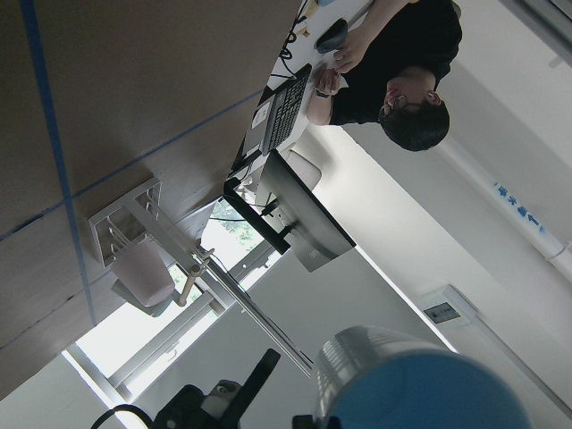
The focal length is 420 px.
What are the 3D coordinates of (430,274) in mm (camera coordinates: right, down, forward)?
(902, 363, 2605)

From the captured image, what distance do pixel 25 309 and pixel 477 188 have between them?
230.2cm

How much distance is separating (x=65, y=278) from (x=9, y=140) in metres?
0.436

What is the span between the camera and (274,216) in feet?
4.336

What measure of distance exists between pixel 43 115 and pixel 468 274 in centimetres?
239.4

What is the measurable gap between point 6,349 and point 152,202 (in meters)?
0.427

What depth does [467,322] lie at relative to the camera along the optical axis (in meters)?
2.503

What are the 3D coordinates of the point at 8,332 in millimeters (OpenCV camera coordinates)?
(-500, 208, 745)

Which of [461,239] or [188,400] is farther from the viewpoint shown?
[461,239]

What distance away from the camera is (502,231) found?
236.8cm

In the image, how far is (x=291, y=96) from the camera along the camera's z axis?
122.9 cm

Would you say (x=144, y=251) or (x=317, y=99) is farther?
(x=317, y=99)

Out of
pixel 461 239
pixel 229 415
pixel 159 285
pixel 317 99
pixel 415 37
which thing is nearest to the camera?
pixel 229 415

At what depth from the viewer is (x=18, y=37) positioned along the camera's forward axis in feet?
1.032

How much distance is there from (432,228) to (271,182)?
4.894 feet

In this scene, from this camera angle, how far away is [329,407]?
188 mm

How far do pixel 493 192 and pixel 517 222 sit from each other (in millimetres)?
213

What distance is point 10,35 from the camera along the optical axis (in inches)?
12.14

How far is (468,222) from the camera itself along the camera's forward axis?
233.5cm

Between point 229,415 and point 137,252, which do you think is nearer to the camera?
point 229,415

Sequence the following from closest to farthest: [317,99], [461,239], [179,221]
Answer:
1. [179,221]
2. [317,99]
3. [461,239]

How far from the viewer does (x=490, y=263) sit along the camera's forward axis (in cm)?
228.0

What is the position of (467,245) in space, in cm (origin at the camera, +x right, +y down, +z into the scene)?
(99.9, 15.7, 228.8)
